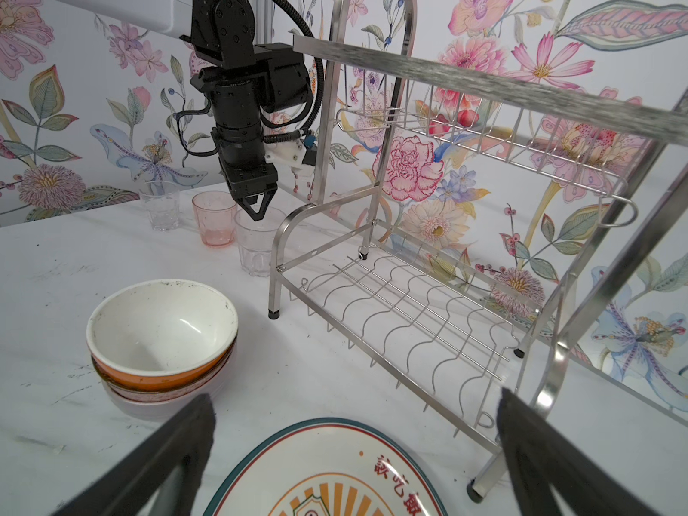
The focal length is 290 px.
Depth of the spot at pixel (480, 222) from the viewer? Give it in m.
0.544 meters.

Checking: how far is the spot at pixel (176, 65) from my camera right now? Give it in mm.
612 millimeters.

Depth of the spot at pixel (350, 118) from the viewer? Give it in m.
0.648 meters.

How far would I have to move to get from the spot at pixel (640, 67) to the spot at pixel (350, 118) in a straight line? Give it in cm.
47.8 centimeters.

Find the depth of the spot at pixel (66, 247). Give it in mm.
476 millimeters.

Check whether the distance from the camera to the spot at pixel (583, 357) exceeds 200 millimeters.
Yes.

